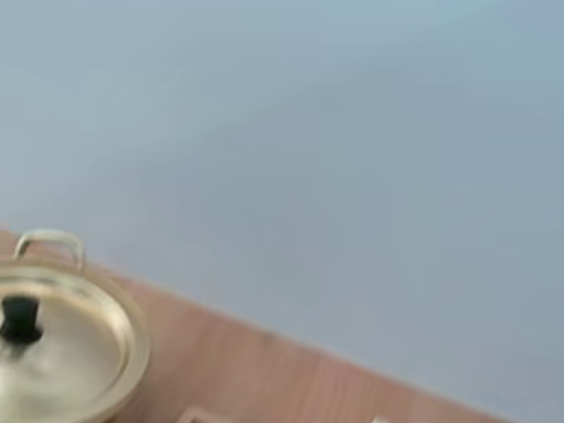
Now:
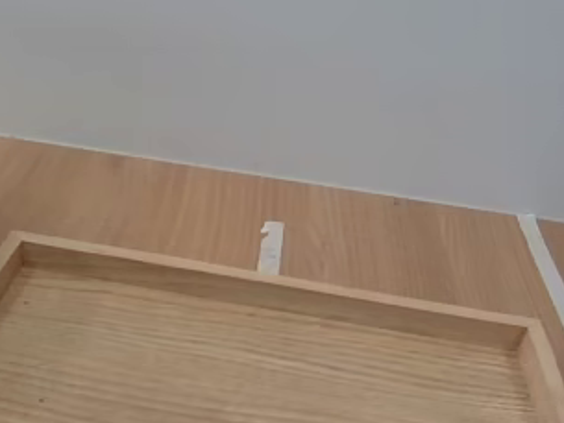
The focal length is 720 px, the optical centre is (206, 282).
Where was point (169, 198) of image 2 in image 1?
[303, 383]
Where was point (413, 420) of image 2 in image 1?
out of view
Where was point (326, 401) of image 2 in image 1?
out of view
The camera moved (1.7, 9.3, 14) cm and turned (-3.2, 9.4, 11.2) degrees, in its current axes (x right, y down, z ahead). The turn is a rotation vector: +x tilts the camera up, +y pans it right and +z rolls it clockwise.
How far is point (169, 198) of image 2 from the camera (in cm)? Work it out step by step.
Match in image 1: (303, 383)
Lens distortion: small
Without the rotation = (303, 383) rotated by (3.2, -9.4, -11.2) degrees = (198, 333)
Disparity in y = 333 - 198 = 135 px
Pixels from centre = 333 - 282 = 51 px
Depth = (focal length * move down - pixels from centre * move ahead) / disparity = (720 * 9.3 - 51 * 14) / 135 = (6696 - 714) / 135 = 5982 / 135 = 44.3 cm
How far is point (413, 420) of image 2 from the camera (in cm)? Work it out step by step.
Match in image 1: out of view, so can't triangulate
Estimated depth ≈ 29.8 cm
